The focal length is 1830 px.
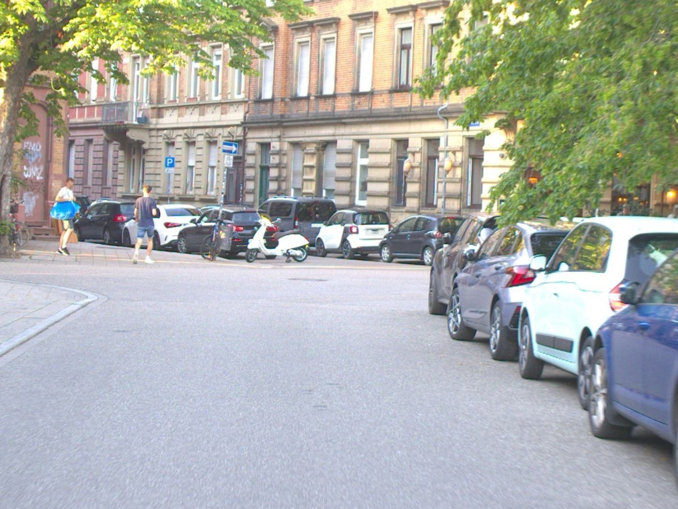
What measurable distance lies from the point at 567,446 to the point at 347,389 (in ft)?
10.6

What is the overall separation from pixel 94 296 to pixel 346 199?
37.5 m

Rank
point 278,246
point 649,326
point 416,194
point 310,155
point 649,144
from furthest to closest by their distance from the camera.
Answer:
1. point 310,155
2. point 416,194
3. point 278,246
4. point 649,144
5. point 649,326

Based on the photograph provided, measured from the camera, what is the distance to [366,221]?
56.1 meters

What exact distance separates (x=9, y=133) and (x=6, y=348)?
24241 millimetres

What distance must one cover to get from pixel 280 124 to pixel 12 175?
27880 mm

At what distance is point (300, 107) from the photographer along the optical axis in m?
68.2

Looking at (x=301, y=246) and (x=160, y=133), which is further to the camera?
(x=160, y=133)

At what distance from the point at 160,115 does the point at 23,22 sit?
40.7m

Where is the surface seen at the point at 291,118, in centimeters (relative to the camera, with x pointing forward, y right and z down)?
(6858, -178, -506)

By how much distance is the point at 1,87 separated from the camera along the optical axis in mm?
41635

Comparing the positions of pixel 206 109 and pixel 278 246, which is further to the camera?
pixel 206 109

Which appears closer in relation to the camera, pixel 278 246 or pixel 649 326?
pixel 649 326

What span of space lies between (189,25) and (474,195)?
1830cm

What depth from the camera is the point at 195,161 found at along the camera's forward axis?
7337cm

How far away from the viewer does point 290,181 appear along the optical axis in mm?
68585

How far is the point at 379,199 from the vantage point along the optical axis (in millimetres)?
62359

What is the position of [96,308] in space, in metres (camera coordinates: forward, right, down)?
(25.22, -3.34, 0.74)

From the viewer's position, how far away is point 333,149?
6593cm

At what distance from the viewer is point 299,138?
6822cm

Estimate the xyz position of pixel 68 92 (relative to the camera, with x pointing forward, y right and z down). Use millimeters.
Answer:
(43878, -6516, -3854)

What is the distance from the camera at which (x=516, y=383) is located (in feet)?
54.7

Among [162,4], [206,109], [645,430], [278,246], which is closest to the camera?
[645,430]
